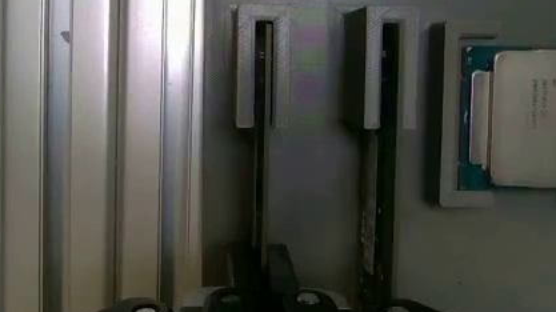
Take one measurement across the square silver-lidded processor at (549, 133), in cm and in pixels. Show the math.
Real size: about 4.2 cm
Endpoints: (548, 187), (552, 50)
Size in pixels = sqrt((552 - 548)^2 + (187 - 50)^2) = 137 px
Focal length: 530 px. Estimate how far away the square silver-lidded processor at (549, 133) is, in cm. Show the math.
Depth = focal length * real size / size in pixels = 530 * 4.2 / 137 = 16.2 cm
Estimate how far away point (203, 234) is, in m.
0.171
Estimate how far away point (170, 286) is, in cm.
18.1
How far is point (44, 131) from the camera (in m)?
0.177
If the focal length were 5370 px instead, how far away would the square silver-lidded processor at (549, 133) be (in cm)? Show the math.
Depth = focal length * real size / size in pixels = 5370 * 4.2 / 137 = 164.6 cm
